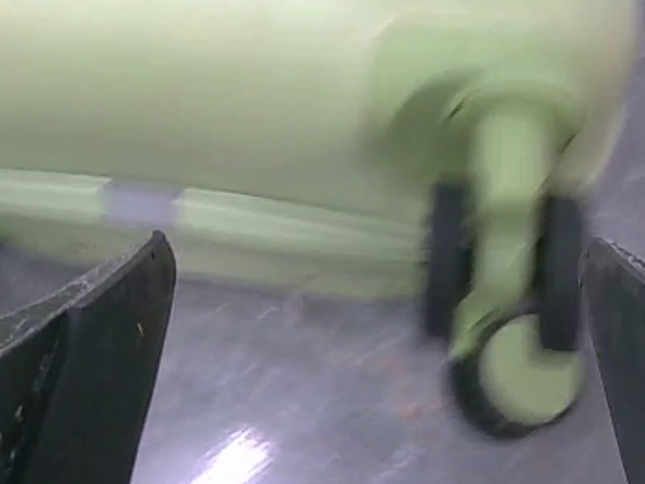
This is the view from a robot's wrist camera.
If the hand sits mid-frame, which side of it, right or left, has less room to spare because of the black wheel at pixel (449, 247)? Answer: right
Which way, right or left, should you tell someone standing behind the camera and facing the same way to turn so the black wheel is straight ahead? Answer: right
